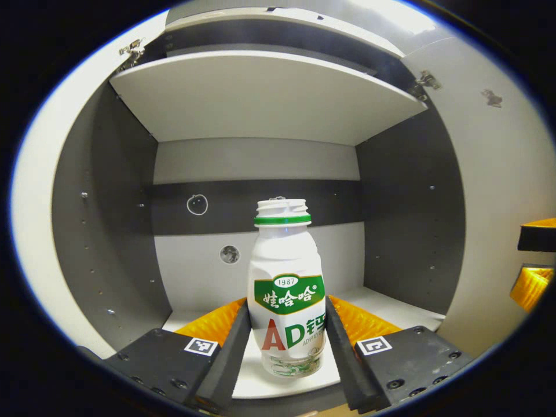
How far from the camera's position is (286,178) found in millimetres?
394

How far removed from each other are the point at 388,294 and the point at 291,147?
0.46 m

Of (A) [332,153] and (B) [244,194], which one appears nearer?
(B) [244,194]

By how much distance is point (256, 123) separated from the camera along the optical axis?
0.32m

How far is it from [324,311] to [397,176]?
345 millimetres

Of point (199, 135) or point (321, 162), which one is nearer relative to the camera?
point (199, 135)

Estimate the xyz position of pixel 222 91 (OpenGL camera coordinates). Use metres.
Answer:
(-0.083, 0.191, -0.208)

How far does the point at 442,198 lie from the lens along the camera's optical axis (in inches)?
8.58

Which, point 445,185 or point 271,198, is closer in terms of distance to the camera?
point 445,185

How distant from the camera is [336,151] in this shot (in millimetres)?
431

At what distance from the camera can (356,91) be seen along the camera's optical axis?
0.21m

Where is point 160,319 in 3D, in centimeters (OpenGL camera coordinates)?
(-23.2, -24.1, -24.3)

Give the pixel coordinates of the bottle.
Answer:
(286, 296)

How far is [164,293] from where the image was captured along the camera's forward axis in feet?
1.01

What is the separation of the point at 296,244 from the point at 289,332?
0.07 meters

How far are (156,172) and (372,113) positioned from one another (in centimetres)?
45.6

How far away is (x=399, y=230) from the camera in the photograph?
0.33 meters

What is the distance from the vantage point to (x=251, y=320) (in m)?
0.11
